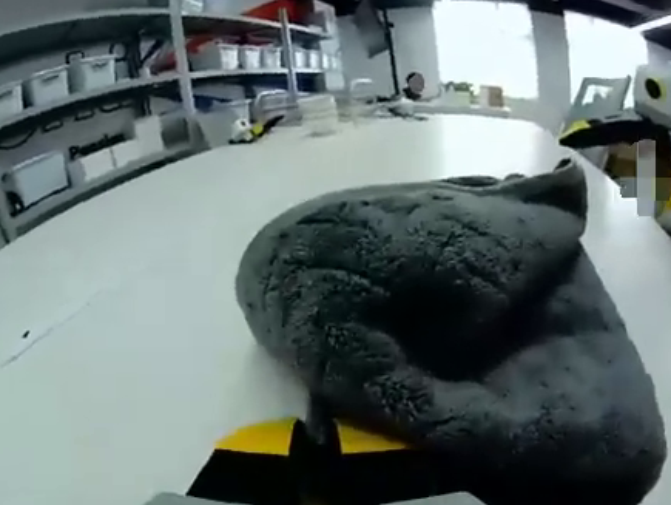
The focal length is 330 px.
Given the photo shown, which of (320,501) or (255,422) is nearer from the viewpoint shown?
(320,501)

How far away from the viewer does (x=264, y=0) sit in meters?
3.56

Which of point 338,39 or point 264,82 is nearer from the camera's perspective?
point 264,82

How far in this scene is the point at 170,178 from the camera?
2.322 ft

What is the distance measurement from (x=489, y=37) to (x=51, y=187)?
6299 millimetres

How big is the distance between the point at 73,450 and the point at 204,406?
0.08 m

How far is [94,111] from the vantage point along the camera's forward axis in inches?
75.18

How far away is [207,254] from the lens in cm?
29.0

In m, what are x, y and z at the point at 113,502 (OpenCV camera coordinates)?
(-0.092, 0.104, 0.082)

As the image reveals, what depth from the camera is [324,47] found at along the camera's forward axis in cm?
455.1

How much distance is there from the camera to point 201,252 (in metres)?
0.29

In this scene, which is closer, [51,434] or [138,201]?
[51,434]

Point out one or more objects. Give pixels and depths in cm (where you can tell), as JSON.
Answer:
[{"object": "white table", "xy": [90, 368], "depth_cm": 15.7}, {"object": "grey fluffy towel", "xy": [460, 321]}]

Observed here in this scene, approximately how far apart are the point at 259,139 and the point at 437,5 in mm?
5827

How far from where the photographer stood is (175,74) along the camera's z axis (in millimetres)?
1931

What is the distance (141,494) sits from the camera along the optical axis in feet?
0.29

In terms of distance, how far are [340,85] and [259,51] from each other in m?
2.30

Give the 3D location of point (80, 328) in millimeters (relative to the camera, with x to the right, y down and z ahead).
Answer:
(-200, 57, 195)
